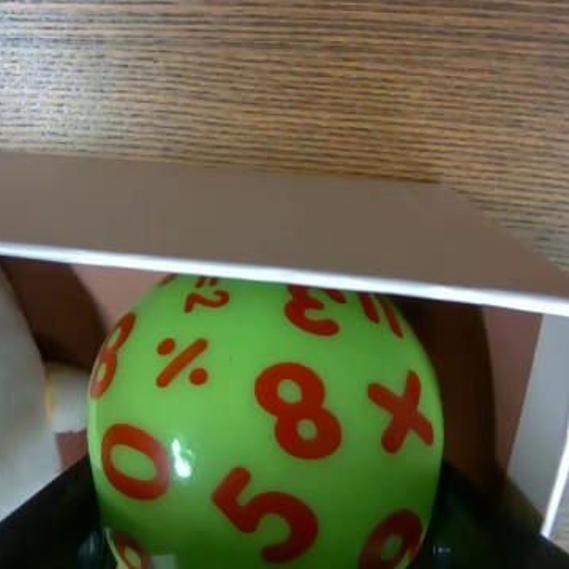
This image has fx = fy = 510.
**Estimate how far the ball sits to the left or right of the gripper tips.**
left by 0.1 cm

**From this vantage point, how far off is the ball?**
6.9 cm

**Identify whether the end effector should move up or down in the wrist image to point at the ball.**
up

